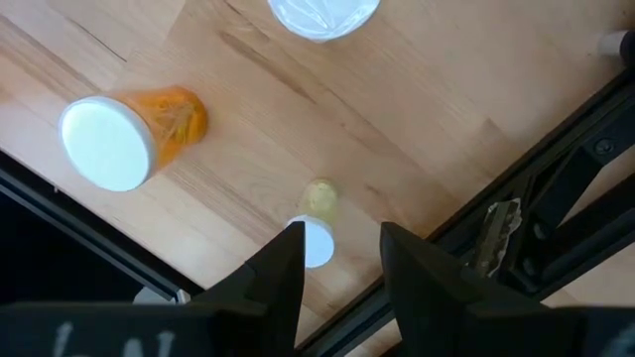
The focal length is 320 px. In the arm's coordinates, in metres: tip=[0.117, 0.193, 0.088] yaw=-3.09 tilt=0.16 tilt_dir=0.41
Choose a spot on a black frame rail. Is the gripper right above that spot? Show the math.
Black frame rail: at (598, 120)
Spot straight below the gripper: (357, 146)
Offset right in the picture: about 0.121 m
Offset up in the picture: about 0.024 m
Picture right, in the arm's axes = (cos(yaw), sin(yaw)) = (cos(-3.09), sin(-3.09)) = (-0.999, -0.052)
Picture up, in the arm's axes = (-sin(yaw), cos(yaw)) = (0.052, -0.999)
Move = offset right * picture right + offset up * picture up = 0.121 * (-0.999, -0.052) + 0.024 * (0.052, -0.999) = (-0.120, -0.030) m
New position = tip + move = (0.117, 0.193) + (-0.120, -0.030) = (-0.003, 0.163) m
Length of the move = sqrt((-0.120)^2 + (-0.030)^2) = 0.124 m
Lined up (within 0.02 m)? 0.124 >= 0.02, so no
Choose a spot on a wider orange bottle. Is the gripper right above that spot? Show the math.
Wider orange bottle: at (126, 129)
Spot straight below the gripper: (357, 146)
Offset right in the picture: about -0.098 m
Offset up in the picture: about 0.026 m
Picture right, in the arm's axes = (cos(yaw), sin(yaw)) = (cos(-3.09), sin(-3.09)) = (-0.999, -0.052)
Picture up, in the arm's axes = (-sin(yaw), cos(yaw)) = (0.052, -0.999)
Move = offset right * picture right + offset up * picture up = -0.098 * (-0.999, -0.052) + 0.026 * (0.052, -0.999) = (0.099, -0.021) m
New position = tip + move = (0.117, 0.193) + (0.099, -0.021) = (0.216, 0.172) m
Length of the move = sqrt(0.099^2 + (-0.021)^2) = 0.101 m
Lined up (within 0.02 m)? 0.101 >= 0.02, so no
